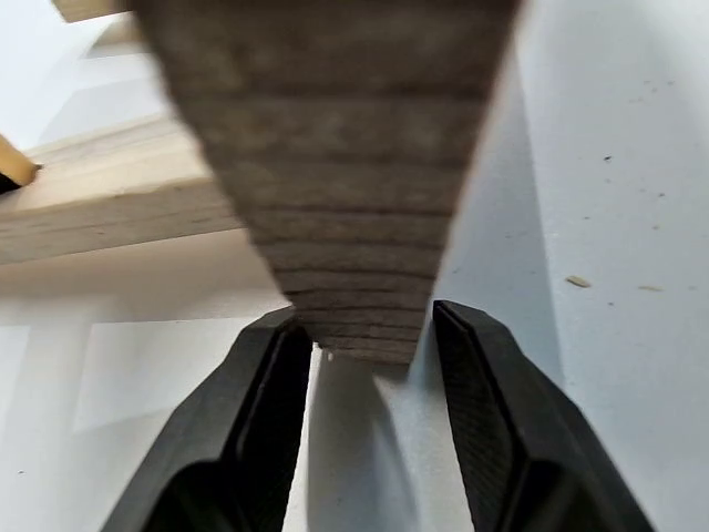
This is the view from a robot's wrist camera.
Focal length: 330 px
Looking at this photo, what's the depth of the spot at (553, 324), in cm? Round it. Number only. 10
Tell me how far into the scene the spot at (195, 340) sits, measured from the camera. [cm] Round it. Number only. 11
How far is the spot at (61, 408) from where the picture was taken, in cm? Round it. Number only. 11
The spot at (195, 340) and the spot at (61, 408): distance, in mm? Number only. 48
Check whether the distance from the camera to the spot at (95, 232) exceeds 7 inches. no
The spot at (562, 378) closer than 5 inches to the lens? yes
